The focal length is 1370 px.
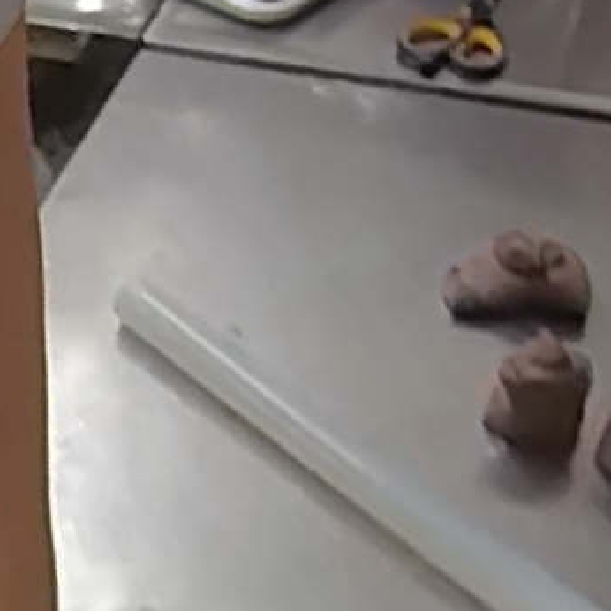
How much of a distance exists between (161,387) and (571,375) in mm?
203

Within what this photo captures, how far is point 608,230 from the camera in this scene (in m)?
1.180

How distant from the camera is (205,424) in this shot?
0.699 m

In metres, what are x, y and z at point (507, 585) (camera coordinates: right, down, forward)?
(0.087, 0.120, 0.620)

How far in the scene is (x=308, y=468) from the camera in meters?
0.680

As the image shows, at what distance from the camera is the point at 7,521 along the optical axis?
35.5cm

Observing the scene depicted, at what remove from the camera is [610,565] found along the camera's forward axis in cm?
66.8

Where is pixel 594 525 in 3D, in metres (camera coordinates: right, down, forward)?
(0.139, 0.105, 0.692)

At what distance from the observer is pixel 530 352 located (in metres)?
0.679

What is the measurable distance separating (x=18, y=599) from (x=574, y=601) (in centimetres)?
31.6

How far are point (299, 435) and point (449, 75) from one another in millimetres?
348

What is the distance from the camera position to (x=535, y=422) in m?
0.703

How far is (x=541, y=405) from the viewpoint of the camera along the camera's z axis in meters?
0.702

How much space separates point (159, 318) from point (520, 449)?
7.71 inches

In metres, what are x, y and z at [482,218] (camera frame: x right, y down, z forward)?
(0.111, -0.056, 0.874)

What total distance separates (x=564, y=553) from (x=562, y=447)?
0.165 feet

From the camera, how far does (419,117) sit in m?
0.902
